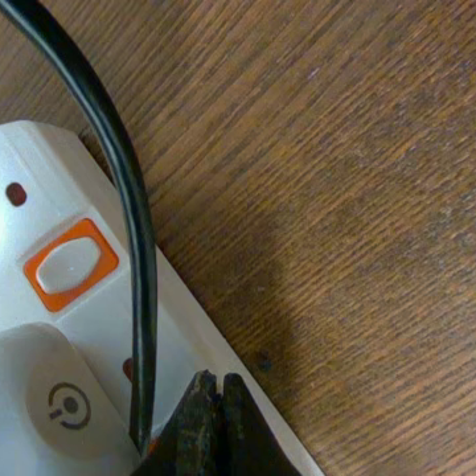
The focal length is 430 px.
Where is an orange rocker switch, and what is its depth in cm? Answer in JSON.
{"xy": [74, 262], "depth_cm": 10.8}
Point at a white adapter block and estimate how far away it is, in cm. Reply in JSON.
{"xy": [7, 204], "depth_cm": 11.1}
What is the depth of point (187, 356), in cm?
10.3
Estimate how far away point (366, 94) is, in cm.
10.4
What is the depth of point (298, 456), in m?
0.109
